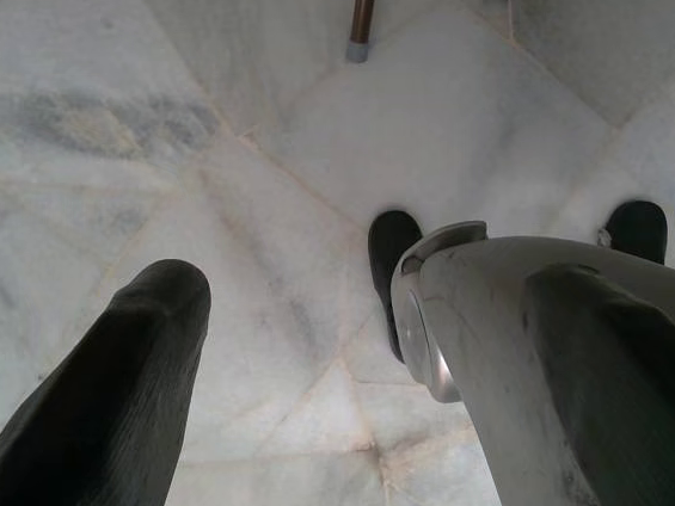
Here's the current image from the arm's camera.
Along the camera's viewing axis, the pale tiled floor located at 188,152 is fifty-seven centimetres out.
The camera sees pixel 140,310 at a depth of eight centimetres.
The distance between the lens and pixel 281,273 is fifty-eight centimetres.
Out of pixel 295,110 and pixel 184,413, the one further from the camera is pixel 295,110.
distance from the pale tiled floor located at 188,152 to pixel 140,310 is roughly fifty-three centimetres
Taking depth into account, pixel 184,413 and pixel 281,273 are fifty centimetres apart.
